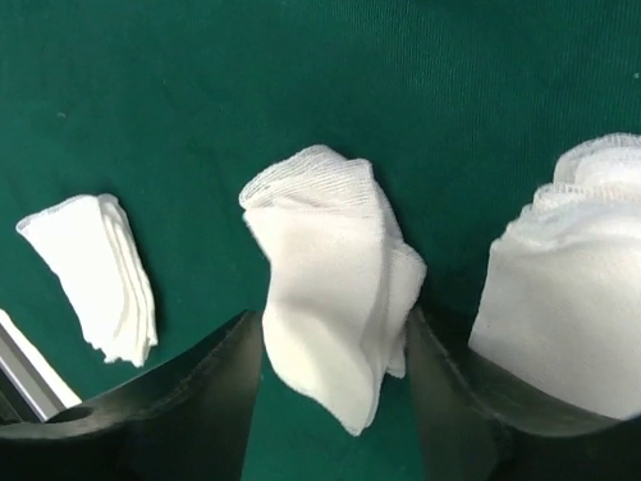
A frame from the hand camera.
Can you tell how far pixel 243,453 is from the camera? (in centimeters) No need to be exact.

The depth is 11 cm.

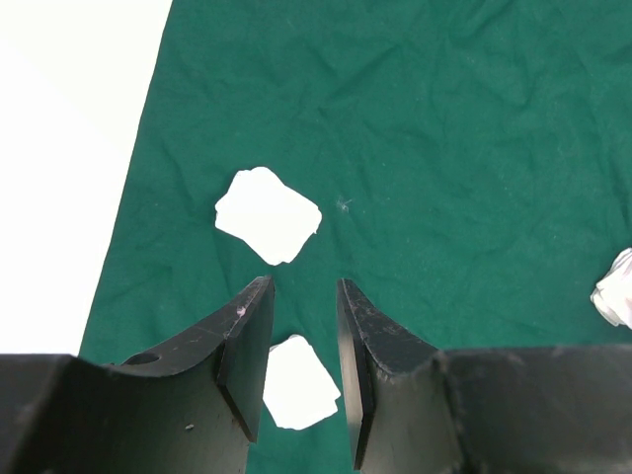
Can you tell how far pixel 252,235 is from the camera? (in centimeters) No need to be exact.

The depth is 29 cm.

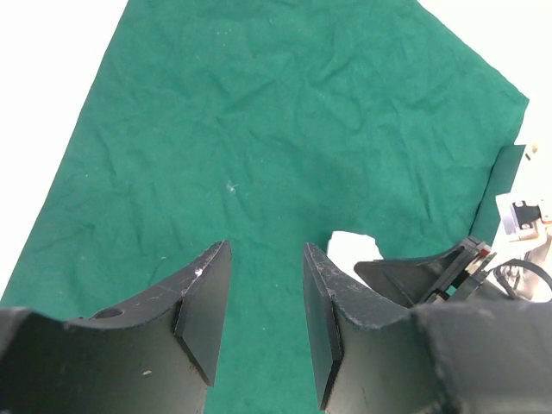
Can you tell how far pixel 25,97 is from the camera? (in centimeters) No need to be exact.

The depth is 29 cm.

